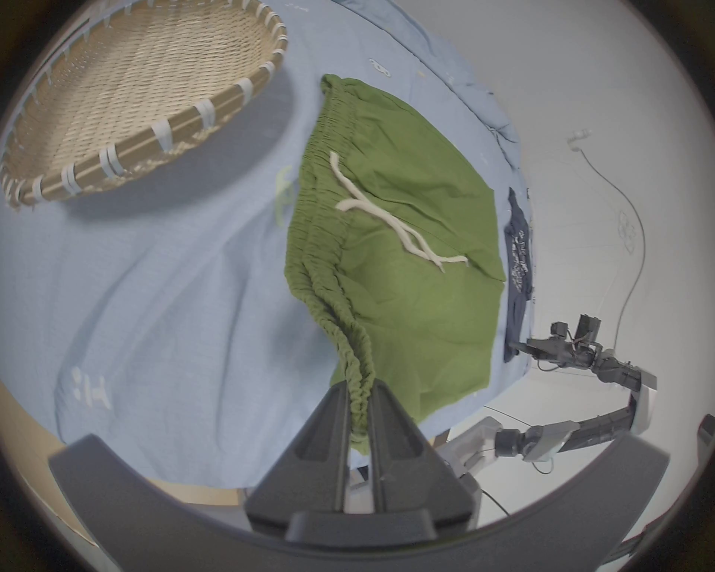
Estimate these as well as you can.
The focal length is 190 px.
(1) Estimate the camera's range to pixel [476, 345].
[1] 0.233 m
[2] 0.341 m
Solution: 2
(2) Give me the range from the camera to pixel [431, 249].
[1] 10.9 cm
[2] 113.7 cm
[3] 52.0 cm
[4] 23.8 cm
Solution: 4
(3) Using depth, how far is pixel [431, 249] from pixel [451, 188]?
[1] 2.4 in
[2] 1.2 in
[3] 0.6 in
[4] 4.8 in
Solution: 4
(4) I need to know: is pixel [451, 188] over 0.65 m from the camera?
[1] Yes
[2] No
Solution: 2
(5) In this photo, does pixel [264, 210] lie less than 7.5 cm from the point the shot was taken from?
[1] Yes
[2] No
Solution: 2
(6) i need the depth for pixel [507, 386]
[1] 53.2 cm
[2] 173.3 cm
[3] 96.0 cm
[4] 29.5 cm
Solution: 1
